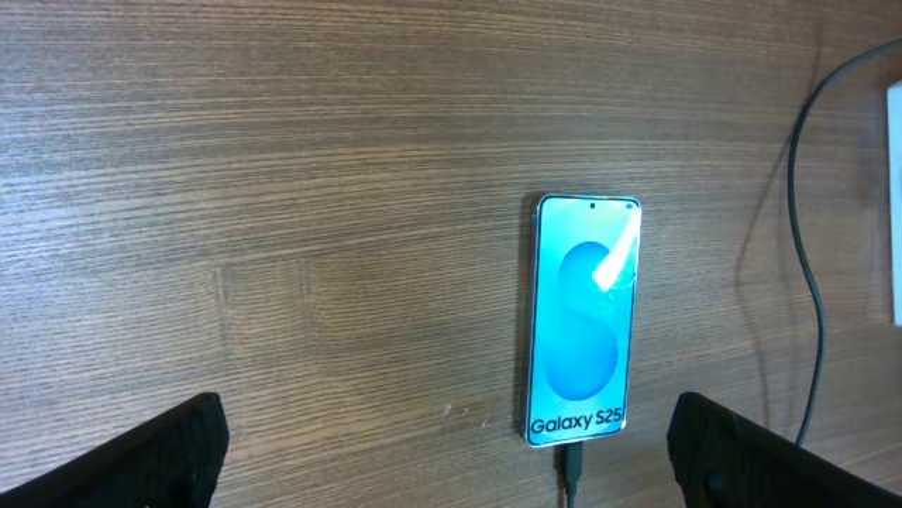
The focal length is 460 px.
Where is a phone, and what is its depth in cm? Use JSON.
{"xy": [587, 225], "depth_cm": 25.9}
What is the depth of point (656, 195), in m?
0.286
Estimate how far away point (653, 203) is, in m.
0.286
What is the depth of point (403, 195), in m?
0.230
